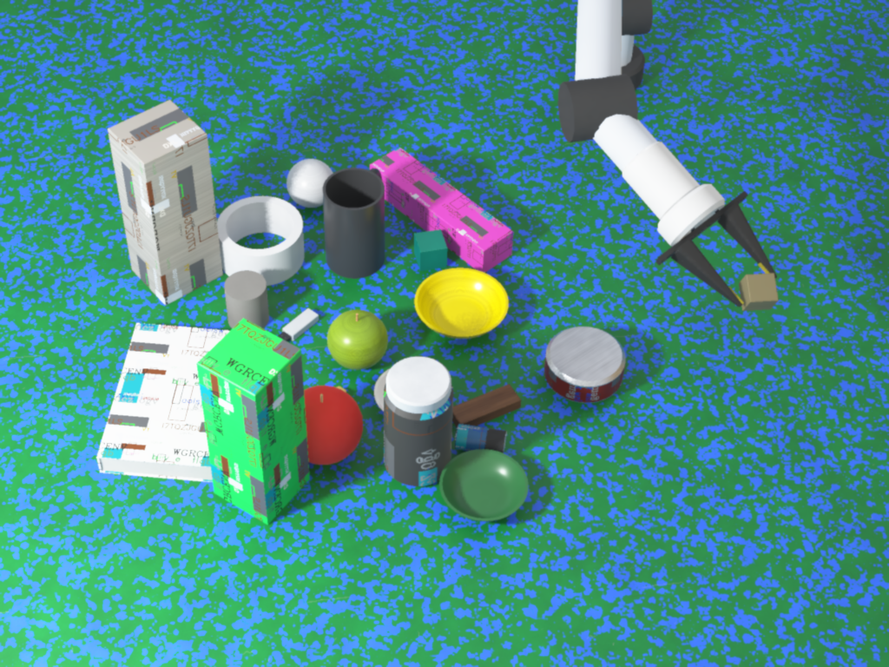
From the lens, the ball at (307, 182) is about 1.87 m away.
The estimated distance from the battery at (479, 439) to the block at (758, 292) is 0.32 m.
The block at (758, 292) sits 1.65 m from the camera.
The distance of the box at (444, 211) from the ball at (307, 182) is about 0.16 m.
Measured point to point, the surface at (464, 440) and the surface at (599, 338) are 0.20 m apart.
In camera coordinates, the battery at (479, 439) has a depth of 1.65 m.
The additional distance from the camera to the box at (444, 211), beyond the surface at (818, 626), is 0.31 m.
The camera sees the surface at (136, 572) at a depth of 1.56 m.
